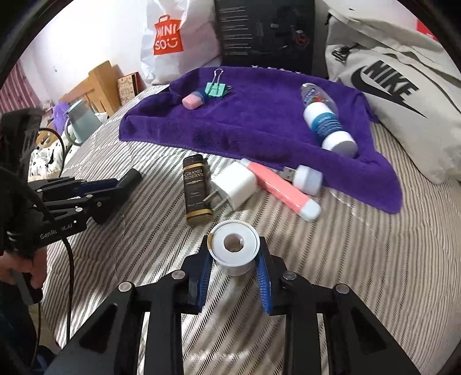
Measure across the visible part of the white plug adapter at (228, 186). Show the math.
Physical span ≈ 3.1 cm
Opposite edges: (217, 175), (243, 202)
Apparent span = √((243 - 217)² + (202 - 175)²) = 37 px
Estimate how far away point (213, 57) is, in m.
0.325
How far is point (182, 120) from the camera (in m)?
0.179
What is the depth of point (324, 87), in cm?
22.9
